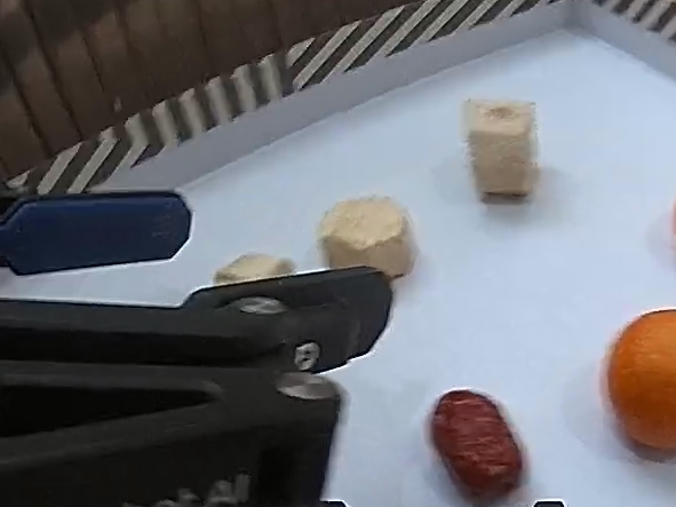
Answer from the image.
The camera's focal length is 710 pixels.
The real width of the red date is roughly 18 millimeters.
The longest side of the red date is approximately 28 millimeters.
From where the picture was taken, the red date is about 155 millimeters away.
